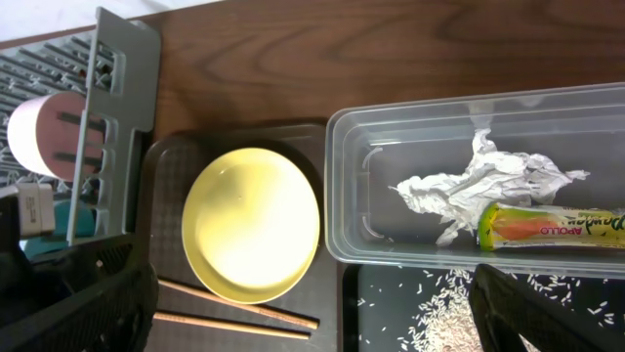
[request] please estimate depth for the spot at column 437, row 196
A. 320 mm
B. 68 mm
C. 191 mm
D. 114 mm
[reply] A.
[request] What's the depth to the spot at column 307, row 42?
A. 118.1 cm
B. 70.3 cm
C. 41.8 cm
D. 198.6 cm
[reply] C.
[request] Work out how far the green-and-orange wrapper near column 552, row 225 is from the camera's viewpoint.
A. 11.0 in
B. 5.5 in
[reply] A.
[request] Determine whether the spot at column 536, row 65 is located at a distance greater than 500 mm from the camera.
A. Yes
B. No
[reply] B.
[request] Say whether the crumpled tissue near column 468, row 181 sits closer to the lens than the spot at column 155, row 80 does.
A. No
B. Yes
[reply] B.
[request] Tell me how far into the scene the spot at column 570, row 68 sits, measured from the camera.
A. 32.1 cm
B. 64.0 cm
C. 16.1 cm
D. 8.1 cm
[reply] A.
